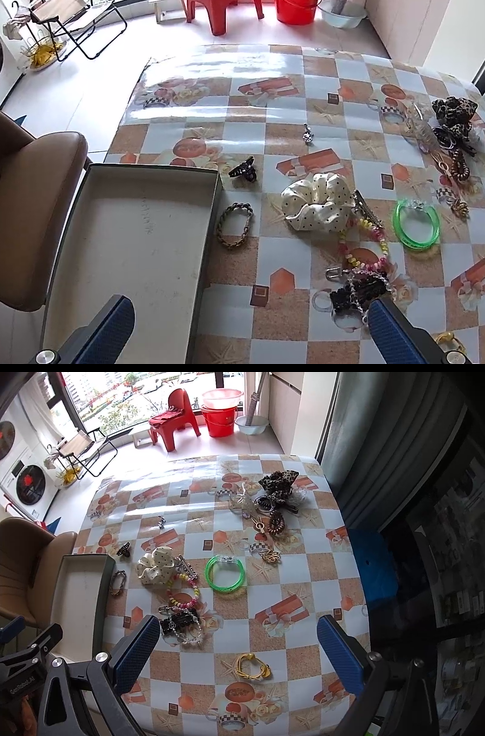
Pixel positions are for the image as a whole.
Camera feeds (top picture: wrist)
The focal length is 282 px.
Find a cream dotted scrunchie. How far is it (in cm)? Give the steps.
Position in the image: (317, 202)
Edges: (313, 231), (325, 172)
Size in the image = √((325 - 313)² + (231 - 172)²) = 60 px
Real size ≈ 8.0 cm
Distance = focal length × real size / size in the image = 282 × 8.0 / 60 = 37.6 cm
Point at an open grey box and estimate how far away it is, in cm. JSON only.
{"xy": [138, 270], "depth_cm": 34.4}
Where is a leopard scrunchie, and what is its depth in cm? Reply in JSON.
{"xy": [454, 110], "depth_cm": 39.0}
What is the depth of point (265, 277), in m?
0.340
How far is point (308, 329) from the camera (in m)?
0.311
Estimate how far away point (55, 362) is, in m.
0.063
